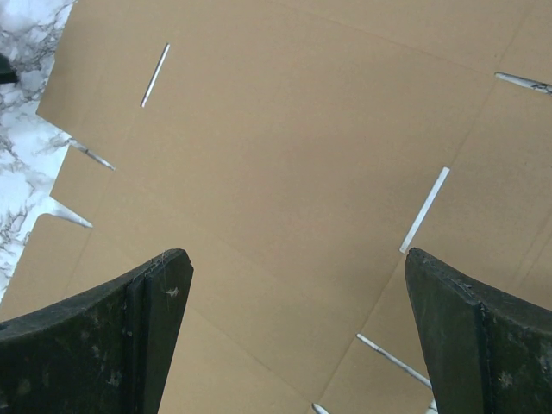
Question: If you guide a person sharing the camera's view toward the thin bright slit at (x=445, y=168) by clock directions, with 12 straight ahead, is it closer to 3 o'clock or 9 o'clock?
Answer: 3 o'clock.

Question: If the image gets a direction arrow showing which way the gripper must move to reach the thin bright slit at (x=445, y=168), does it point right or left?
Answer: Right.

